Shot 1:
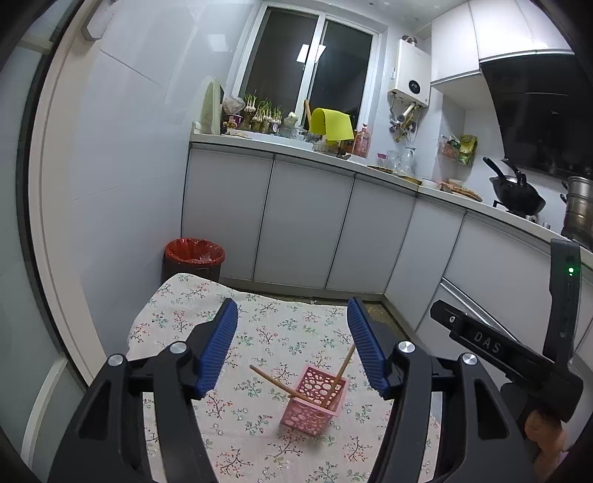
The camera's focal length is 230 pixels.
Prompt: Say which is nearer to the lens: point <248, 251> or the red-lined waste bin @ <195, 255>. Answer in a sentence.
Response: When point <248, 251> and the red-lined waste bin @ <195, 255> are compared by distance to the camera, the closer is the red-lined waste bin @ <195, 255>.

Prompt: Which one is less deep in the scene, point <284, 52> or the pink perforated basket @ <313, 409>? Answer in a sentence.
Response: Between the pink perforated basket @ <313, 409> and point <284, 52>, the nearer to the camera turns out to be the pink perforated basket @ <313, 409>.

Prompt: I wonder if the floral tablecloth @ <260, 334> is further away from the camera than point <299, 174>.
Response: nope

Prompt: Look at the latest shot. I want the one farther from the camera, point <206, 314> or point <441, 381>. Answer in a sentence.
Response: Of point <206, 314> and point <441, 381>, the more distant from the viewpoint is point <206, 314>.

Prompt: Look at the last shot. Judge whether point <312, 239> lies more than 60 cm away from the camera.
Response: yep

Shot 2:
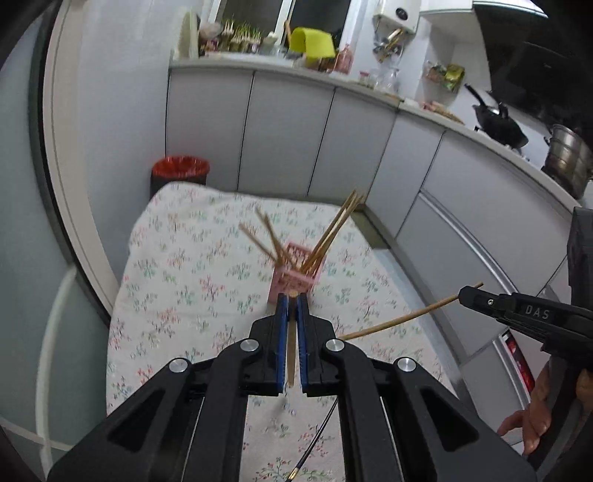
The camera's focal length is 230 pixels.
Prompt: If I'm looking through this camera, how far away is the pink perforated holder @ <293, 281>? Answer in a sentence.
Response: Along the camera's viewing axis, the pink perforated holder @ <293, 281> is 37.4 cm out.

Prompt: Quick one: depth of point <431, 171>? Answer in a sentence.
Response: From where the picture was taken, point <431, 171> is about 87.8 cm away.

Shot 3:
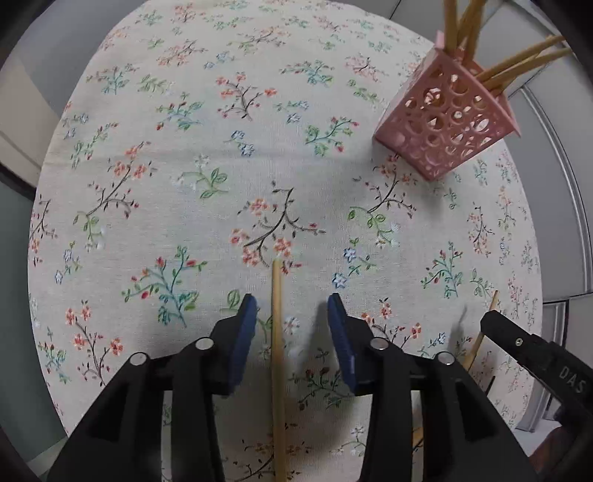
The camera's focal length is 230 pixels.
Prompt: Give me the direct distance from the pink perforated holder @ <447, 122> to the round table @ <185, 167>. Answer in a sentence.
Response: The 3D distance between the pink perforated holder @ <447, 122> and the round table @ <185, 167> comes to 18.2 cm.

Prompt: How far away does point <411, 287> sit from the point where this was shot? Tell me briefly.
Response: The depth of point <411, 287> is 14.5 cm.

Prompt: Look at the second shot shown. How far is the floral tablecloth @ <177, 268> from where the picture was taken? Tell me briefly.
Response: The depth of the floral tablecloth @ <177, 268> is 43.4 cm.

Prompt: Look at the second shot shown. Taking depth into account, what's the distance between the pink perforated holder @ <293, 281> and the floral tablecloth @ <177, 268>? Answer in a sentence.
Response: The real-world distance between the pink perforated holder @ <293, 281> and the floral tablecloth @ <177, 268> is approximately 25.0 cm.

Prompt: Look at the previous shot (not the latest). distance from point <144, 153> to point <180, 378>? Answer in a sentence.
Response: Taking depth into account, point <144, 153> and point <180, 378> are 93.3 cm apart.

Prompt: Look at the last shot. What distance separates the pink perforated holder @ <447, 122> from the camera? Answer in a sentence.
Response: The distance from the camera to the pink perforated holder @ <447, 122> is 11.4 cm.

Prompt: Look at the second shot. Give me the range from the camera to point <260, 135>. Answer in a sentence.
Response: Relative to the camera, point <260, 135> sits at a depth of 103.7 cm.

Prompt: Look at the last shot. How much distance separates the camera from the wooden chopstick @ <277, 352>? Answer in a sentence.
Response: The wooden chopstick @ <277, 352> has a depth from the camera of 12.1 cm.

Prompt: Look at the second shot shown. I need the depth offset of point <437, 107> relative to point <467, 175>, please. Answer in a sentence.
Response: From the camera, point <437, 107> is more distant than point <467, 175> by 48.6 cm.

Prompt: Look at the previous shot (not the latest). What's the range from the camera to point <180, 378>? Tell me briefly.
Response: The camera depth at point <180, 378> is 6.1 cm.

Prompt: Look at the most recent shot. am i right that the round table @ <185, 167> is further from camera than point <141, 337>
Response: yep

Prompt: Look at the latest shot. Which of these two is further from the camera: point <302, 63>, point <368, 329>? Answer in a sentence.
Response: Of point <302, 63> and point <368, 329>, the one with the larger depth is point <302, 63>.

